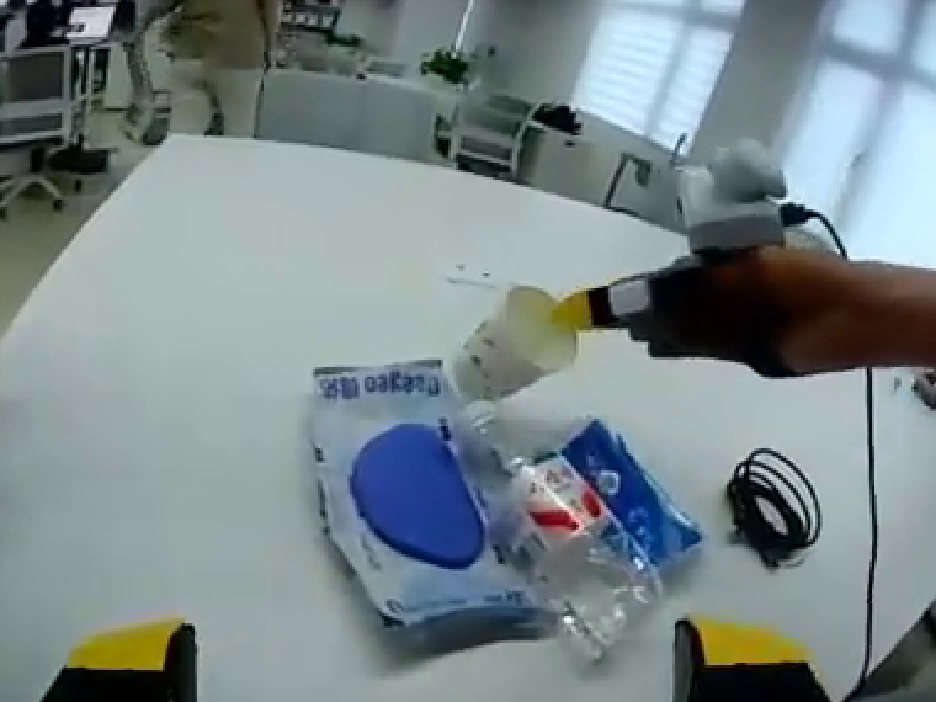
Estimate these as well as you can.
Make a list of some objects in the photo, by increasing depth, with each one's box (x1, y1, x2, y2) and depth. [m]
clear plastic bottle: [463, 404, 660, 660]; 0.278 m
blue oval case: [350, 424, 485, 569]; 0.321 m
blue white plastic package: [310, 360, 549, 638]; 0.346 m
blue snack bag: [559, 419, 704, 574]; 0.346 m
coiled black cable: [724, 448, 823, 569]; 0.431 m
office chair: [448, 91, 532, 180]; 3.165 m
green potted plant: [419, 49, 470, 86]; 3.191 m

